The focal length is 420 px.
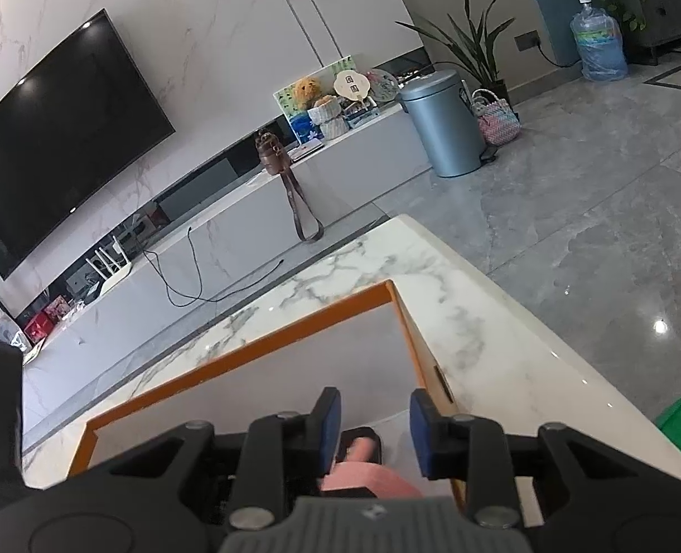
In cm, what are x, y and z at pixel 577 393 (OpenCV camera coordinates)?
(16.3, 8.0, 24.8)

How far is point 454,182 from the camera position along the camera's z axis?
62.51 inches

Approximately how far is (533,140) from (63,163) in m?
2.08

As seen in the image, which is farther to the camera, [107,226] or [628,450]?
[107,226]

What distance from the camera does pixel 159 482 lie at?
62mm

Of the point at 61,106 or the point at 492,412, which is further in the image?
the point at 61,106

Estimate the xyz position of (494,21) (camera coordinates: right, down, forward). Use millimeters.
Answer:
(772, -1359, 1794)

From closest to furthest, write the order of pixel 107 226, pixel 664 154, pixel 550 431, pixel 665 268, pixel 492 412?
pixel 550 431 → pixel 492 412 → pixel 665 268 → pixel 664 154 → pixel 107 226

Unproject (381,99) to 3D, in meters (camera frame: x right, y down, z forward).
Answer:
(0.171, -0.800, 1.763)

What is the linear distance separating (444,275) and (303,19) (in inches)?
67.10

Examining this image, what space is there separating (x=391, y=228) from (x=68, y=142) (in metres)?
1.71

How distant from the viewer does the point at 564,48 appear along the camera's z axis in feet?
6.23

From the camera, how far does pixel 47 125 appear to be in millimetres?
1462

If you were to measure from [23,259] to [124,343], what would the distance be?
72.0cm

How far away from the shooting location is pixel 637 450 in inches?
7.54

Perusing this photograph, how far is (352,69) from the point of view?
1.77 metres

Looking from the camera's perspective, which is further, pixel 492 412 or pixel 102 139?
pixel 102 139

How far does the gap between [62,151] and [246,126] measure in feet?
2.90

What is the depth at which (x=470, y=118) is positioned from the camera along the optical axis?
1514 mm

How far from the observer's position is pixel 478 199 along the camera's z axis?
1.39 meters

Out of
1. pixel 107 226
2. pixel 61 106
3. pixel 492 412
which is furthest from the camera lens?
pixel 107 226

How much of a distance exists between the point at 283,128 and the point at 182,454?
194.0 cm

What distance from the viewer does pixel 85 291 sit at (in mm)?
1882
